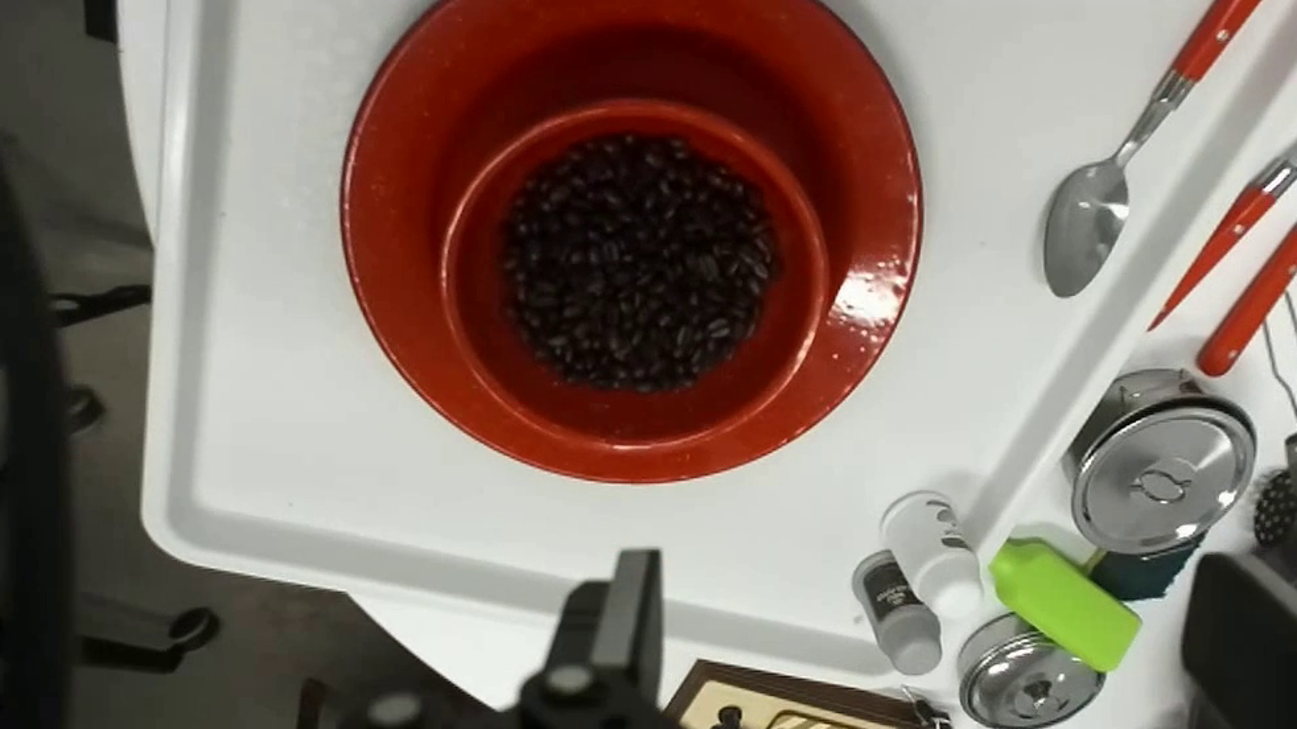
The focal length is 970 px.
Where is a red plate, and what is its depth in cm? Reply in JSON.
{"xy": [499, 64], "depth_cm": 39.0}
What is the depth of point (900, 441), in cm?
56.3
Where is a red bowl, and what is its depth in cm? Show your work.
Position in the image: (593, 417)
Edges: (442, 282), (827, 266)
Apparent span = sqrt((827 - 442)**2 + (282 - 266)**2) = 385 px
Actual span ~ 17.2 cm
Distance from the camera = focal length * actual span / apparent span = 970 * 17.2 / 385 = 43.3 cm
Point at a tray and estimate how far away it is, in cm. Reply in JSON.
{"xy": [317, 486], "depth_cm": 52.9}
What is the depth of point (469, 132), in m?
0.404
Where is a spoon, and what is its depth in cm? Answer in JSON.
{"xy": [1091, 196], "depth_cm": 47.4}
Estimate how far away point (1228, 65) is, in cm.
45.3
